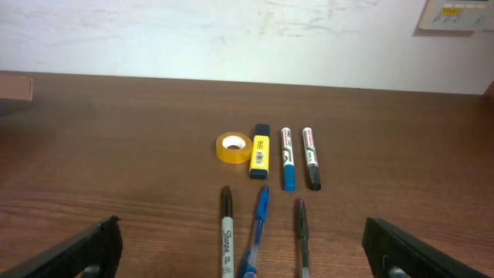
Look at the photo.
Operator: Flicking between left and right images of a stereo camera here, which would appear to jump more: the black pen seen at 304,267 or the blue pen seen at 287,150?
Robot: the black pen
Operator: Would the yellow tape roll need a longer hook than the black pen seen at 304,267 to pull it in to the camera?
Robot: yes
